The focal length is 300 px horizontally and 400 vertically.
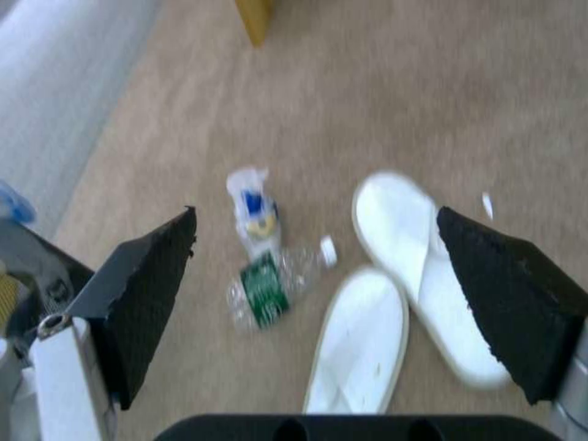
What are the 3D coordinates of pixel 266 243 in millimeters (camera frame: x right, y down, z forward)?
(-43, 27, 457)

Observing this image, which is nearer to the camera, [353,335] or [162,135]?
[353,335]

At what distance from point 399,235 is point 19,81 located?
198.0 cm

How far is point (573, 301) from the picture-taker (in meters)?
0.071

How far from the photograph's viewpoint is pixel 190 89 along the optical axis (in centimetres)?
81.1

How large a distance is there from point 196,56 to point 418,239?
0.783 meters

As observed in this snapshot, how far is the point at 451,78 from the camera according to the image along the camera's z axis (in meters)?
0.493

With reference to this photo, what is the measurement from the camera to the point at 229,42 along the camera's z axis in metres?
0.829

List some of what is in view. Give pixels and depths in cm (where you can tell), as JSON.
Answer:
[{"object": "clear bottle", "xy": [269, 293]}, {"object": "slippers", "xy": [362, 343], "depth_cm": 36.1}, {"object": "white-blue packet", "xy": [255, 211], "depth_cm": 47.1}]

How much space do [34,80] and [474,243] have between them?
191.6 cm

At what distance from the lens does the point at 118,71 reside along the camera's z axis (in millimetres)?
1056

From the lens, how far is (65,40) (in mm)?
1469

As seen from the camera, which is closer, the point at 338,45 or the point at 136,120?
the point at 338,45

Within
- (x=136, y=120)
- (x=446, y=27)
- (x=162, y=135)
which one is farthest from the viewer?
(x=136, y=120)

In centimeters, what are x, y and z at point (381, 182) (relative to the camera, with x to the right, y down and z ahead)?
(13.0, -4.3, 42.8)

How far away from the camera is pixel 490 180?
15.81 inches

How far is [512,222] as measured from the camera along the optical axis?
0.371m

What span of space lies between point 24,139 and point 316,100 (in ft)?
4.092
